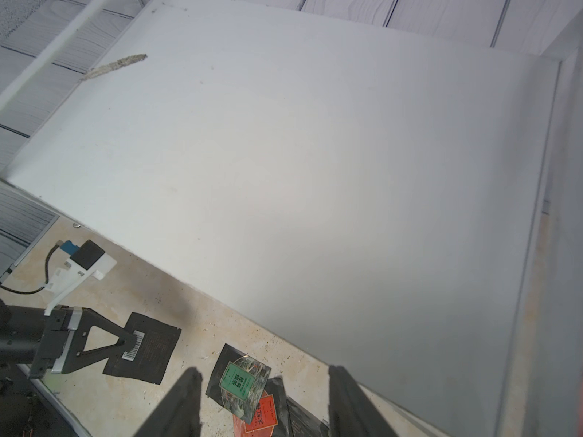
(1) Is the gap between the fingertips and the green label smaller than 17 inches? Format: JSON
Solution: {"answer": true}
